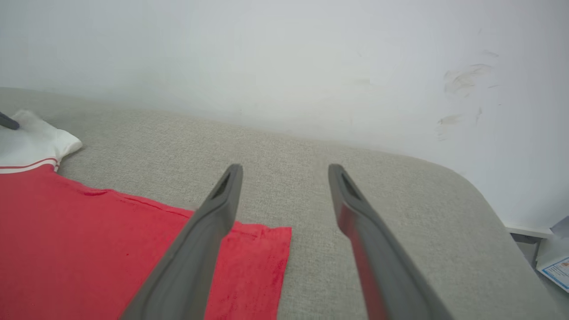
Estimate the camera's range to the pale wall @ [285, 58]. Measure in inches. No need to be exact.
18
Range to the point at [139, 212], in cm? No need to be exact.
22
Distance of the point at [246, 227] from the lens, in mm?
219
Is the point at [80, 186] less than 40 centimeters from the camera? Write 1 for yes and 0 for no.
1
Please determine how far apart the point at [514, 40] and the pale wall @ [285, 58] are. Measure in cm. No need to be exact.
41
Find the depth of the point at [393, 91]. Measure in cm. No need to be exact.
45
